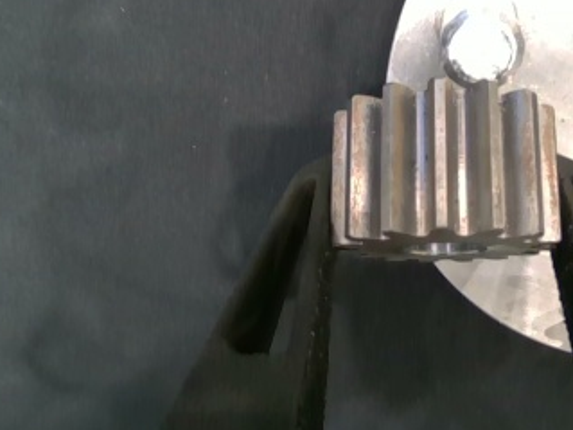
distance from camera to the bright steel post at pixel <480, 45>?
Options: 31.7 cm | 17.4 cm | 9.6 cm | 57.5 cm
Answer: 9.6 cm
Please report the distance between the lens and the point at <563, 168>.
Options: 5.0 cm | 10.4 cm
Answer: 10.4 cm
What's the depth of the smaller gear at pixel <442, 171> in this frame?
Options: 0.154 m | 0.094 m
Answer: 0.094 m
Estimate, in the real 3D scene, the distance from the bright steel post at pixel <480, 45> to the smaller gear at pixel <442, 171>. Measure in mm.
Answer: 23 mm
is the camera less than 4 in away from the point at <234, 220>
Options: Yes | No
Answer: No
